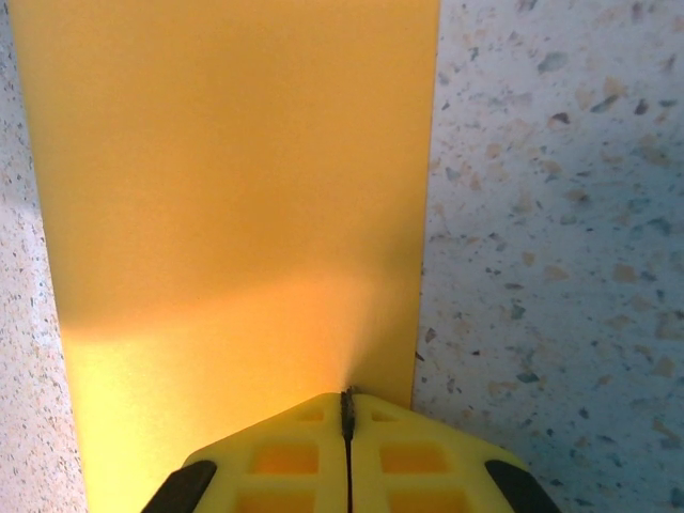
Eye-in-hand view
1. What's the camera's distance to point (27, 91)?
A: 5 cm
B: 7 cm
C: 10 cm
D: 14 cm
D
2. Looking at this photo, would you say point (189, 362) is nearer to the camera than point (410, 362)?
A: No
B: Yes
A
3. Which is farther from the spot the photo was taken from, point (300, 308) or point (504, 297)?
A: point (504, 297)
B: point (300, 308)
B
4. Under 2.8 cm from the camera, point (555, 188)?
A: No
B: Yes
A
5. does the camera sit more than 4 cm from point (412, 325)
A: No
B: Yes
B
